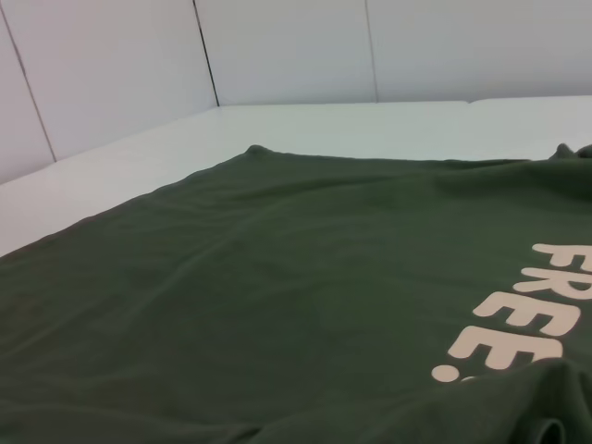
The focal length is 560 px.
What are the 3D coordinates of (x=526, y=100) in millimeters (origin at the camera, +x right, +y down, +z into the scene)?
(339, -180, 814)

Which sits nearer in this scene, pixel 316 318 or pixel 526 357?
pixel 526 357

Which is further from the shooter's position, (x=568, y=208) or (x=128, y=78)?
(x=128, y=78)

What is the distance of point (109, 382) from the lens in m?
0.35

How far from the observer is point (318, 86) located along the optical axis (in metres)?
1.08

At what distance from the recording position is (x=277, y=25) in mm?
1081

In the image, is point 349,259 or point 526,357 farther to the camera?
point 349,259

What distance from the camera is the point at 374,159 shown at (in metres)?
0.66

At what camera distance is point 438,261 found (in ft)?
1.34

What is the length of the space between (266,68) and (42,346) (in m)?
0.84

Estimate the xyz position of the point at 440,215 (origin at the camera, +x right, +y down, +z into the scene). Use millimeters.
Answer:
(127, -9, 477)

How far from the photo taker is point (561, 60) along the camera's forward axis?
2.679 ft

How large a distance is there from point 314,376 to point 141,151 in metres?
0.72

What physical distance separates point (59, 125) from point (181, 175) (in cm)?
35.0

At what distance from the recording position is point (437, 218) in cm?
47.1

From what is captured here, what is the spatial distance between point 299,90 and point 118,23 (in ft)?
1.17

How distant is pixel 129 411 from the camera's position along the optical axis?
316 mm
